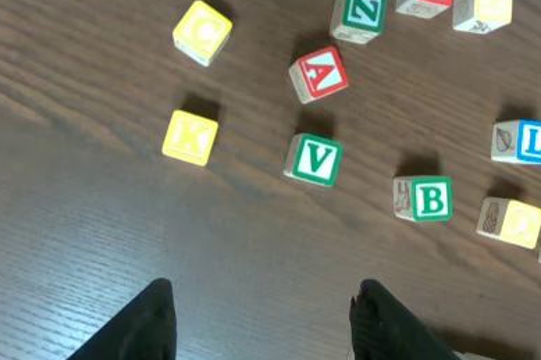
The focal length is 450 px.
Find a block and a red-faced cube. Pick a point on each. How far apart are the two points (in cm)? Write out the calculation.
Block: at (203, 28), depth ~ 29.9 cm
Red-faced cube: at (317, 74), depth ~ 30.9 cm
Difference across the image ~ 8.2 cm
Depth difference = 30.9 - 29.9 = 1.0 cm
Distance = sqrt(difference across the image**2 + depth difference**2) = sqrt(8.2**2 + 1.0**2) = 8.3 cm
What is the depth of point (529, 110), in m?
0.36
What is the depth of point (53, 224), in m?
0.31
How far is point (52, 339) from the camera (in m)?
0.31
